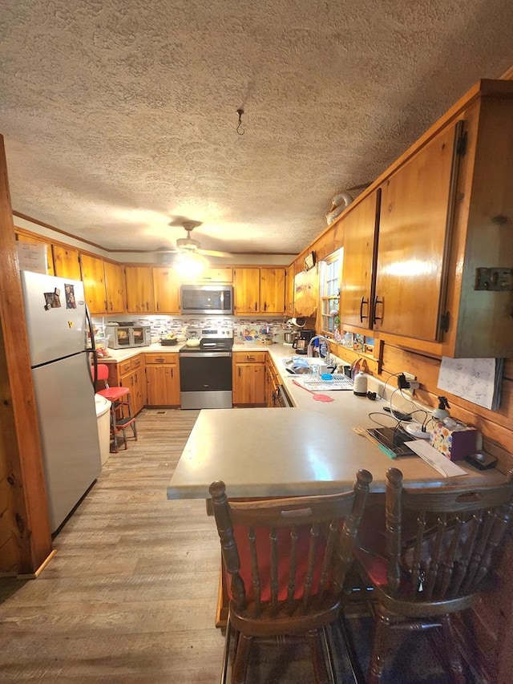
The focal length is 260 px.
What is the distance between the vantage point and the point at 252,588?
84 cm

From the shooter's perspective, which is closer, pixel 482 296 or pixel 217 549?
pixel 482 296

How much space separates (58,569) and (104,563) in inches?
9.9

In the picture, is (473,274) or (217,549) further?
(217,549)

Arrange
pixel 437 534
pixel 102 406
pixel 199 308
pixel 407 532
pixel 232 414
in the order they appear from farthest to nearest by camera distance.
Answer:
pixel 199 308, pixel 102 406, pixel 232 414, pixel 407 532, pixel 437 534

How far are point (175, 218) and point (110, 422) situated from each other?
2238 millimetres

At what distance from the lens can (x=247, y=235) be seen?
10.5 ft

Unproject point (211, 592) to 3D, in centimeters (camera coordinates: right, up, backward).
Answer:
(-24, -133, -137)

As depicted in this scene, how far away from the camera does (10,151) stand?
1.52 meters

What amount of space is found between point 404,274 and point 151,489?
7.78 ft

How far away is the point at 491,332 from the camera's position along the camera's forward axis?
82cm

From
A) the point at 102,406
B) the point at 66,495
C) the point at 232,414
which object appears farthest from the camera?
the point at 102,406

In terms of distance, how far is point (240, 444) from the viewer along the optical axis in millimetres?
1123

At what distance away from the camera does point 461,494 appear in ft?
2.25

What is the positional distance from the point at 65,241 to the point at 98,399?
2.00 m

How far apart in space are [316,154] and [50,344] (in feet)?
6.67

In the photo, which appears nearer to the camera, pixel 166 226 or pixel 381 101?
pixel 381 101

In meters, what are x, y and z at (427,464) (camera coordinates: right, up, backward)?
(0.66, -0.47, -0.99)

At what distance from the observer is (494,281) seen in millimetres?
790

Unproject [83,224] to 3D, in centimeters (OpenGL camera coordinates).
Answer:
(-187, 128, -280)

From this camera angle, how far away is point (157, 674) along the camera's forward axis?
106 centimetres

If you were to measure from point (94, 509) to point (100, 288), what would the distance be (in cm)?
269

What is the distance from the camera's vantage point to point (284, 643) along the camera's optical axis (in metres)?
1.16
